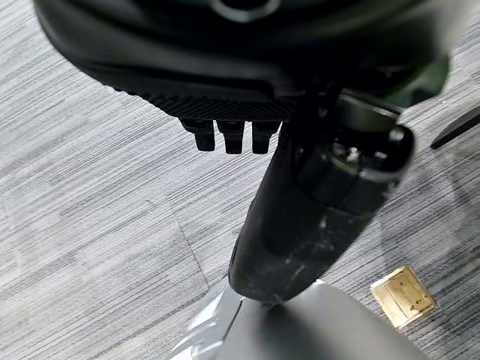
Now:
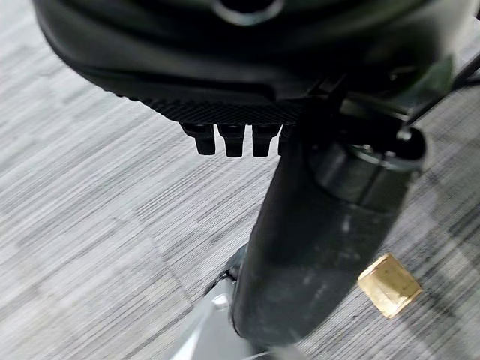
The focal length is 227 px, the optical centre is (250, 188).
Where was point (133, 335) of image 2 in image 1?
[153, 308]
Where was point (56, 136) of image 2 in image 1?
[103, 120]
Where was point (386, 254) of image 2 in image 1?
[404, 267]
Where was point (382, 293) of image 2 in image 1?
[394, 304]
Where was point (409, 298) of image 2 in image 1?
[420, 312]
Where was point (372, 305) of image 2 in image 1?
[382, 314]
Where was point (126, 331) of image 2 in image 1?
[148, 304]
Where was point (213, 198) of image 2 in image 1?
[239, 192]
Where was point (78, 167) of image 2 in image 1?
[120, 150]
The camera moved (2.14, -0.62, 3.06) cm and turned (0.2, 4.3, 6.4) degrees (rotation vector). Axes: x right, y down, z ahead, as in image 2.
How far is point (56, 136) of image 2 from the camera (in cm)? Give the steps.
In image 1: (103, 120)
Lens distortion: small
Corrected for the turn = (103, 120) rotated by (-0.2, -4.3, -6.4) degrees = (71, 136)
Disparity in x = 71 − 56 = 15 px
Pixels from centre = 71 − 250 = -179 px
Depth = (focal length × move right − pixels from centre × move ahead) ÷ disparity = (227 × 2.14 − (-179) × 3.06) ÷ 15 = (485.78 − (-547.74)) ÷ 15 = 1033.52 ÷ 15 = 68.9 cm
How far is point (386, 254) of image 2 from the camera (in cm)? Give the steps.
In image 1: (404, 267)
Lens distortion: small
Corrected for the turn = (404, 267) rotated by (-0.2, -4.3, -6.4) degrees = (388, 248)
Disparity in y = 248 − 254 = -6 px, too small to triangulate
Depth ≈ 54.3 cm
